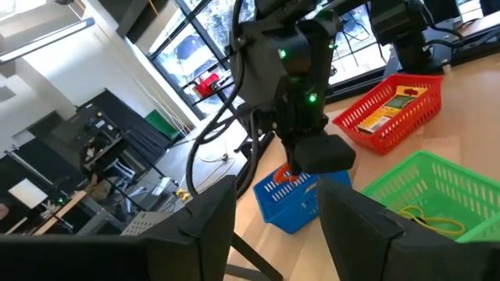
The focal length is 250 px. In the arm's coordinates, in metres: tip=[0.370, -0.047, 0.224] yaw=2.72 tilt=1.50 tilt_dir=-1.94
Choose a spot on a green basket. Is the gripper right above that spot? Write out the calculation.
Green basket: pixel (427, 183)
Where the gripper would land: below the picture
Offset right in the picture ≈ 0.114 m
Offset up in the picture ≈ 0.173 m
Picture right, in the arm's axes = (cos(yaw), sin(yaw)) = (cos(2.72), sin(2.72)) = (-0.912, 0.409)
Picture up, in the arm's axes = (-sin(yaw), cos(yaw)) = (-0.409, -0.912)
Move = offset right × picture right + offset up × picture up = 0.114 × (-0.912, 0.409) + 0.173 × (-0.409, -0.912) = (-0.175, -0.111) m
New position = tip + move = (0.370, -0.047) + (-0.175, -0.111) = (0.195, -0.158) m
Length of the move = √((-0.175)² + (-0.111)²) = 0.207 m
Lined up (within 0.02 m)? 0.207 ≥ 0.02, so no
